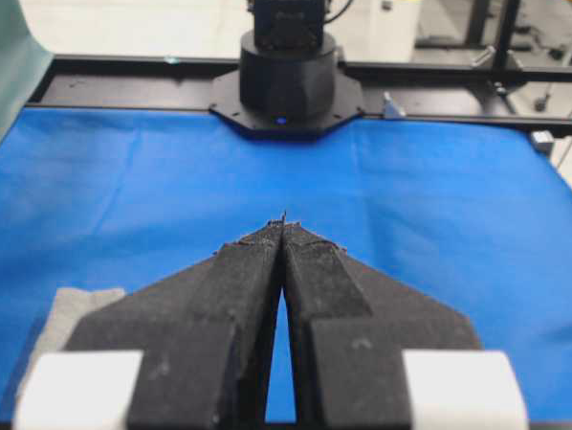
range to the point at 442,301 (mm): 142
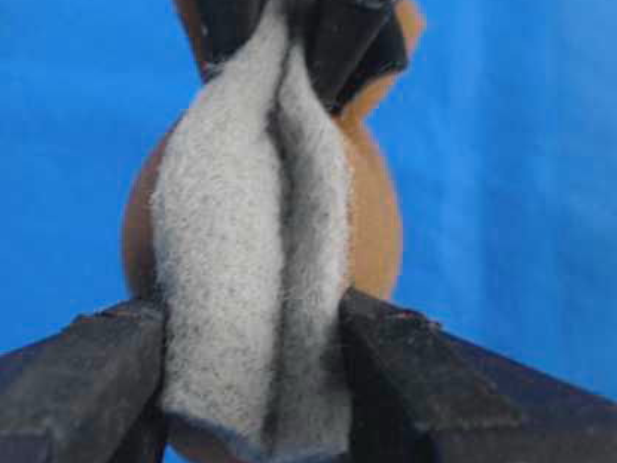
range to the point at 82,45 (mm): 315
